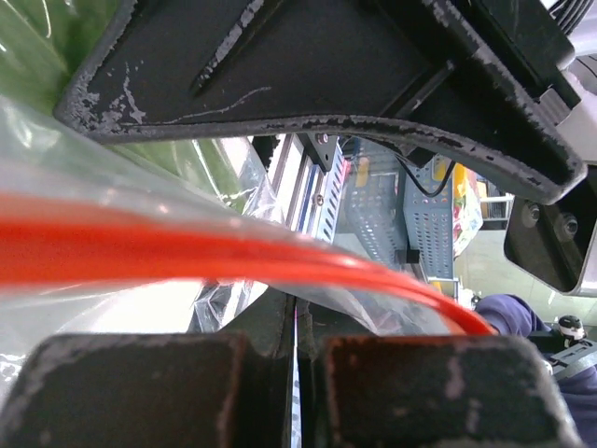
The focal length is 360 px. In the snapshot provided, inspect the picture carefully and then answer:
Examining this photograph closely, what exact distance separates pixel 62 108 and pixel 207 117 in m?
0.041

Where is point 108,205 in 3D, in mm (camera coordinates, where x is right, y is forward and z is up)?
(-74, 138, 7)

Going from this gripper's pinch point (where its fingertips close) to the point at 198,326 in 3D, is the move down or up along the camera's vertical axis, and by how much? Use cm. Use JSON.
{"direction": "down", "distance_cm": 3.4}

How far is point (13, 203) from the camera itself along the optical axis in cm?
11.2

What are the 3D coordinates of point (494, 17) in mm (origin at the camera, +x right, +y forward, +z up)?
(46, 85, 49)

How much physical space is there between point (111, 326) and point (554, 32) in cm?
17.1

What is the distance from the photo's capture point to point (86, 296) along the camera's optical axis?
134mm

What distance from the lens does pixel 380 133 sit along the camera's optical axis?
8.9 cm

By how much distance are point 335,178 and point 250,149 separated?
0.494ft

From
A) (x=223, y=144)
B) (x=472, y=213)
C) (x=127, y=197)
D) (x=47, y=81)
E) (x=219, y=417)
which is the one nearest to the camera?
(x=219, y=417)

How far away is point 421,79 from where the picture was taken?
85mm

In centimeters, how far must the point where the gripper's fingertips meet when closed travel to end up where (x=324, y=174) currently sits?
20.5

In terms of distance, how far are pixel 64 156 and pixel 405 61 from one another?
0.116 m

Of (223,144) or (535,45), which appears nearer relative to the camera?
(535,45)

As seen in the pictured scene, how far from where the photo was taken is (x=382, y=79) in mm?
87

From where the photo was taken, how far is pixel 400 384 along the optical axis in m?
0.031

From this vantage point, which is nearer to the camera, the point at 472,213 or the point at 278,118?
the point at 278,118

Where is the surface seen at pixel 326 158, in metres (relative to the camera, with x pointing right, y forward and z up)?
(0.023, 0.338, 0.062)

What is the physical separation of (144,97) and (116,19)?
19 millimetres

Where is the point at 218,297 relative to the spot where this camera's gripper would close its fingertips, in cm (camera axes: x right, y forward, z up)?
(-4.4, 5.5, -2.2)

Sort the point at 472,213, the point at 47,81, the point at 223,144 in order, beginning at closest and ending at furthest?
the point at 47,81 → the point at 223,144 → the point at 472,213

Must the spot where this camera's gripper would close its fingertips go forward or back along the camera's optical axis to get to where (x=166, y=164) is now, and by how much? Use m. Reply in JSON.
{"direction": "forward", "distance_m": 0.020}

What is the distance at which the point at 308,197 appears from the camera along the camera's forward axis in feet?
1.021

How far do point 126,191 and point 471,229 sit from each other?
0.801 meters

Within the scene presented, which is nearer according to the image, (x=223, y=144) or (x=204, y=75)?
(x=204, y=75)

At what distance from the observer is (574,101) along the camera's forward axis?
0.089 metres

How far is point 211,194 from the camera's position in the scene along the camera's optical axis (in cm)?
19.8
